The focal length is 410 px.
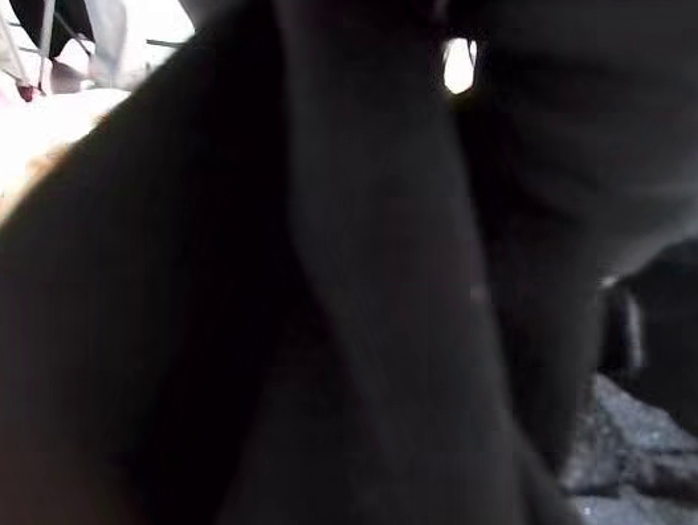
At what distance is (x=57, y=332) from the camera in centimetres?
4.9

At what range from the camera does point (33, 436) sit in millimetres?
45

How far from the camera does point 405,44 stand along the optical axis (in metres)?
0.064

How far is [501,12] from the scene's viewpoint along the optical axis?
64 millimetres

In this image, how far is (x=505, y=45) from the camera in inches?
2.64

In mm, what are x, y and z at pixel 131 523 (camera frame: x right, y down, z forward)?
(-24, 29, 44)

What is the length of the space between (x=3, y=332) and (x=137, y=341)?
15 millimetres

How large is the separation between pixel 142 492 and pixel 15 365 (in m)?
0.021

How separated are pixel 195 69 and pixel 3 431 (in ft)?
0.167

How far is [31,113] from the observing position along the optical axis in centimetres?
13.0

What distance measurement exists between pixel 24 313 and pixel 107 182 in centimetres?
1.9

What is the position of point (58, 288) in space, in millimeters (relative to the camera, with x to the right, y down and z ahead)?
(-35, 3, 50)

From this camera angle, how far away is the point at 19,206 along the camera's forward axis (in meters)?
0.053

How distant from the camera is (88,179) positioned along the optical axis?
5.3 cm

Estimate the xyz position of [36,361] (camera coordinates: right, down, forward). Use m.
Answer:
(-0.036, 0.011, 0.048)

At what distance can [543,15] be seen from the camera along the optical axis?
64mm
